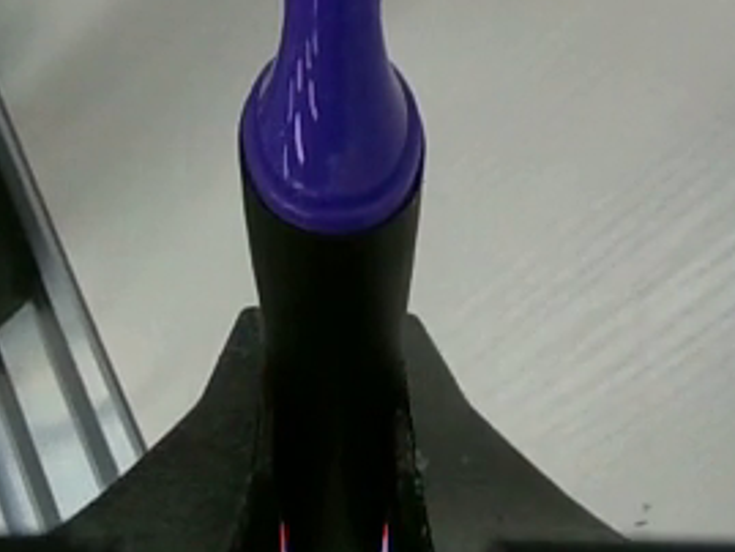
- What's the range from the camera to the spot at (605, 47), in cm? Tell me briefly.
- The camera is separated from the spot at (605, 47) by 28.7 cm.
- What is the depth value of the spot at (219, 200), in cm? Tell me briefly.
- In camera coordinates, the spot at (219, 200) has a depth of 34.9 cm.
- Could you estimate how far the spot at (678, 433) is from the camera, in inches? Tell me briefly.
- From the lens, the spot at (678, 433) is about 10.4 in away.
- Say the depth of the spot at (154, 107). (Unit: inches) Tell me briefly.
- Seen from the camera, the spot at (154, 107) lies at a depth of 14.6 in.
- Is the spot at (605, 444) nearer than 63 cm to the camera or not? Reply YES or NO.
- YES.
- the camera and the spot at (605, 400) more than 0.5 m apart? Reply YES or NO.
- NO.
